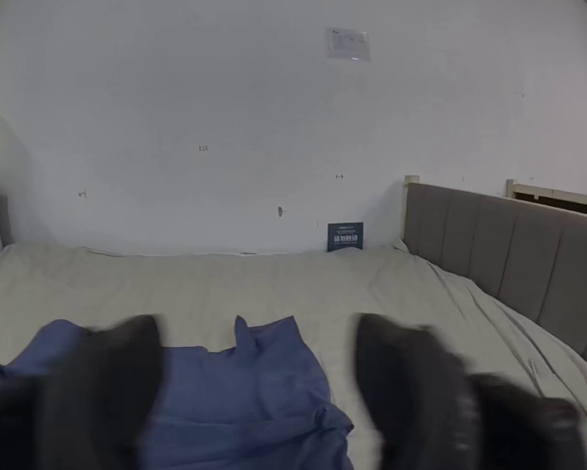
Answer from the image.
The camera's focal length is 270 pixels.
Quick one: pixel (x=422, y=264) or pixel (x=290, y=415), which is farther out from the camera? It would be pixel (x=422, y=264).
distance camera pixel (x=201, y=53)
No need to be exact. Pixel (x=201, y=53) sits about 98 centimeters away.
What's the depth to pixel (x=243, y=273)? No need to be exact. I'd say 97 centimeters.
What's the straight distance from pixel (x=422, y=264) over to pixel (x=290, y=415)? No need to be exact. It's about 77 centimeters.
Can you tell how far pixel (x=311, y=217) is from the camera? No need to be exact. Depth: 125 centimeters.
